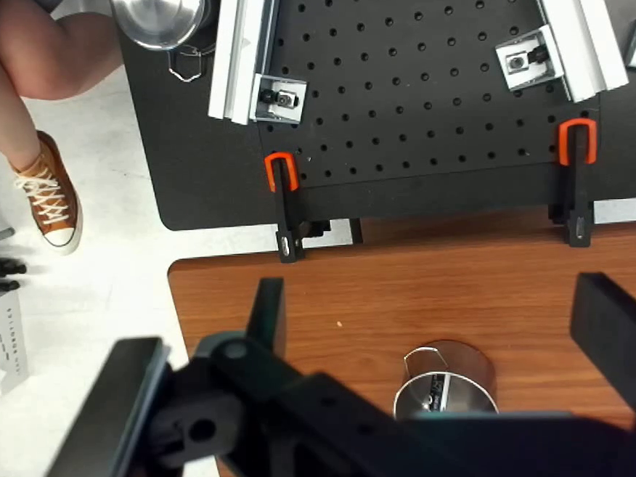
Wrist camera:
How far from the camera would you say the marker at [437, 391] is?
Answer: 47.0 cm.
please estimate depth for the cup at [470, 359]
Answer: 50.0 cm.
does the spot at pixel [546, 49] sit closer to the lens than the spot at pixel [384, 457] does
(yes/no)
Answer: No.
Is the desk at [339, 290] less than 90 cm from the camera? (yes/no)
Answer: Yes.
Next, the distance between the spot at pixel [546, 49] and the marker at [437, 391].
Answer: 30.7 cm.
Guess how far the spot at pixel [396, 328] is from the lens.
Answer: 54.5 cm.
